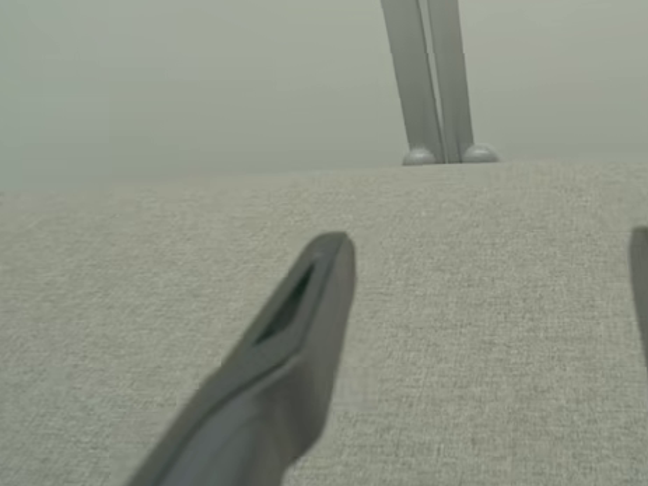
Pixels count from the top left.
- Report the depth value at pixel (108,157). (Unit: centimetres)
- Approximately 89.9 centimetres.
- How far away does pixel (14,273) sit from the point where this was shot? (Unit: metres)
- Approximately 0.426 metres.
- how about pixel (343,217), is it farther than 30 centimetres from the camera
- Yep.
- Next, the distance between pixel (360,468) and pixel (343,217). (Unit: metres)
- Approximately 0.184 metres.
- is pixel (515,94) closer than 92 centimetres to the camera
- Yep.
